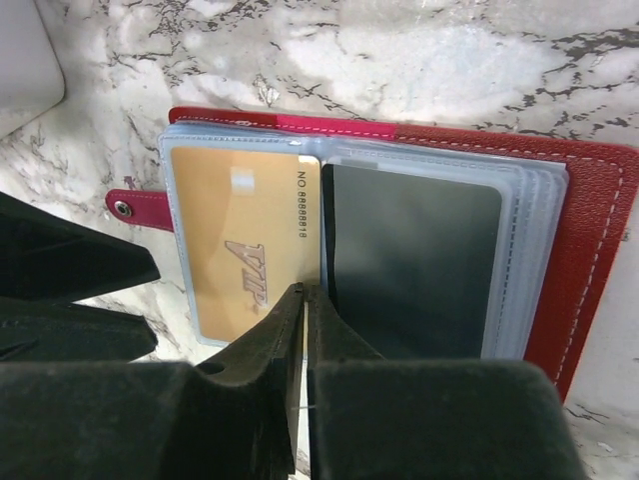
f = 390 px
Query: If you tore the picture into two strips with a vertical tear separating the dark grey card seen at (411, 240) from the gold card seen at (250, 204), which strip would the dark grey card seen at (411, 240) be on, the left or right strip?
Result: right
Query: If the aim is to nudge the gold card seen at (250, 204) so it ends up further from the dark grey card seen at (411, 240), should the gripper contact the gold card seen at (250, 204) on its right or left side from the camera's perspective?
Result: right
